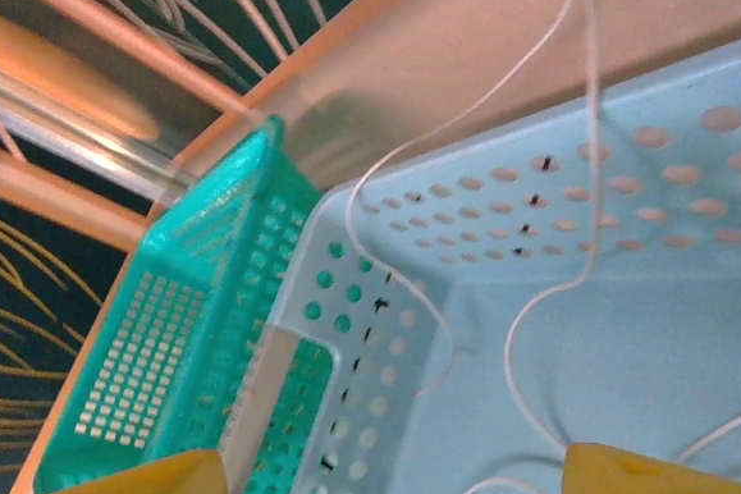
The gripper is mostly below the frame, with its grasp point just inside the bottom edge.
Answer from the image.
The light blue basket near (640,358) lies ahead of the gripper tips, along the gripper axis, by 3 inches.
Compared with the jaws, the light blue basket near (640,358) is off to the right.
